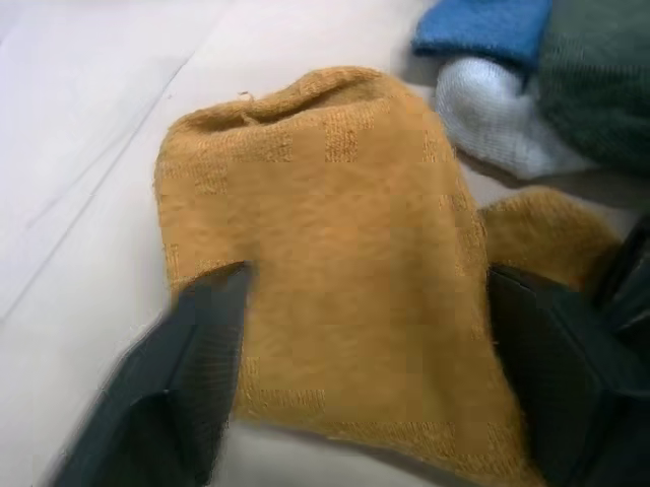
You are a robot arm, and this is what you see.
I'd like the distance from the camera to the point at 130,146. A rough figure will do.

198 mm

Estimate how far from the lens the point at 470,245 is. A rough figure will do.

95 mm

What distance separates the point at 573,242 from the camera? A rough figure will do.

97 mm

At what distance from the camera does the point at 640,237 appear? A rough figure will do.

93 mm

